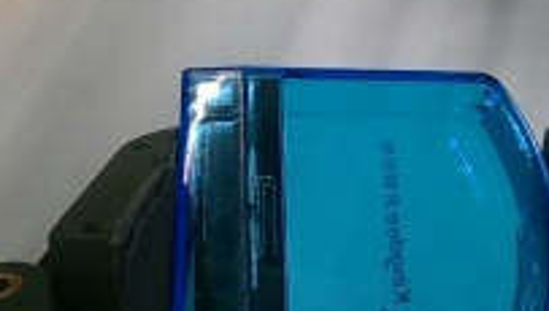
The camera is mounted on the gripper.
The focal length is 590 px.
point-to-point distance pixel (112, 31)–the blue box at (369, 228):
0.184m.
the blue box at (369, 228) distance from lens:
0.081m.
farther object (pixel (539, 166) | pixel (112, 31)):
Pixel (112, 31).
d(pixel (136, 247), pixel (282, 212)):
0.020m.
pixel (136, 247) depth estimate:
0.069m.
